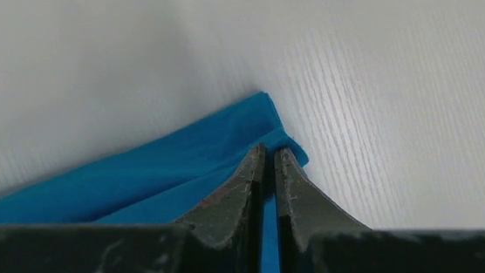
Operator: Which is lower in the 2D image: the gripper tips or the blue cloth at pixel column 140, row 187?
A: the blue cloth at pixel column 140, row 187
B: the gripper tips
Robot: A
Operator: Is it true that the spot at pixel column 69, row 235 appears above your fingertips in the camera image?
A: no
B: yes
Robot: A
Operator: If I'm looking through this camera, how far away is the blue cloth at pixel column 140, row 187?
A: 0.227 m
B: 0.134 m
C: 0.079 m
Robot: A
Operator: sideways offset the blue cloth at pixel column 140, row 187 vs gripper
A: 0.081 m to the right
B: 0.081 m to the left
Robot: B
